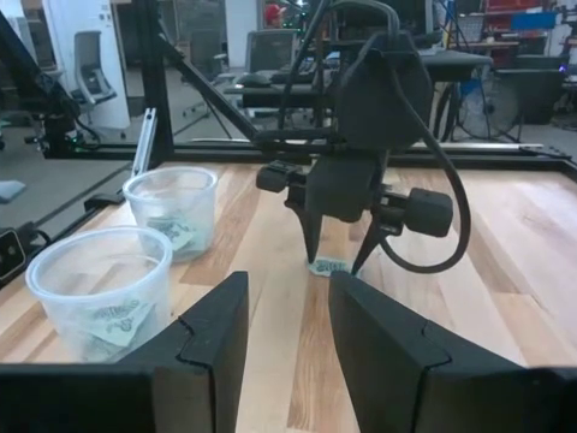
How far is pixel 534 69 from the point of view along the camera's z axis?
3.74 meters

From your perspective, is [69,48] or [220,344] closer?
[220,344]

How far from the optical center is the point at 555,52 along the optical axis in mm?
3954

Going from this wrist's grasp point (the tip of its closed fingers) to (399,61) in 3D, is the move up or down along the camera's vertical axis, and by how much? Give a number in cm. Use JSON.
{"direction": "up", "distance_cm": 11.7}

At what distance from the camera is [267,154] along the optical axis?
0.76 m

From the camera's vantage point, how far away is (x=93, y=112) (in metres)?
3.61

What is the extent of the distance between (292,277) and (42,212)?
2.61 metres

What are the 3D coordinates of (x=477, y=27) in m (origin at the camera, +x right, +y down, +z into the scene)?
(1.820, -1.831, 3.937)

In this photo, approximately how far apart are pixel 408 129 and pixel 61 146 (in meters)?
0.80

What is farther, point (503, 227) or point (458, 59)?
point (458, 59)

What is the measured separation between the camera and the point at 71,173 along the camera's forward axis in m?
3.12

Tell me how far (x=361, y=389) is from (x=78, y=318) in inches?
9.06

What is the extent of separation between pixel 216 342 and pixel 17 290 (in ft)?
1.39

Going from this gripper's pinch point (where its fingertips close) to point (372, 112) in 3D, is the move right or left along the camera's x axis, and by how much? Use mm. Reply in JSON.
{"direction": "right", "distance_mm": 55}

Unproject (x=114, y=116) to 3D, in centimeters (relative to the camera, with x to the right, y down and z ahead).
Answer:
(-171.5, -99.0, 369.9)

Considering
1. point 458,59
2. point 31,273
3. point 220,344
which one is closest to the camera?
point 220,344

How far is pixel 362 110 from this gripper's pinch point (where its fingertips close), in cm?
19.1

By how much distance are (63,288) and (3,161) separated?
156.85 inches

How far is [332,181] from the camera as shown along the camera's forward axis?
0.34 m

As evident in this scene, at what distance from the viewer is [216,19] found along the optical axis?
3.73m

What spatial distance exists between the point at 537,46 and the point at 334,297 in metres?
4.85

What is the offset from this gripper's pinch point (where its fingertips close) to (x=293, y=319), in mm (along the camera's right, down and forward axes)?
(4, 74, 247)

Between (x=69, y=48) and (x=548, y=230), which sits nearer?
(x=548, y=230)

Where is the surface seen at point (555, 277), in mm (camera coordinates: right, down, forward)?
(272, 62, 422)

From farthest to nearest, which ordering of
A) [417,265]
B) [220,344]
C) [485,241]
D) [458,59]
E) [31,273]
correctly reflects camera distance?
[458,59] > [485,241] > [417,265] > [31,273] > [220,344]

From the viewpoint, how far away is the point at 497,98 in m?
3.73

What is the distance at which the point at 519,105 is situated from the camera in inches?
149.25
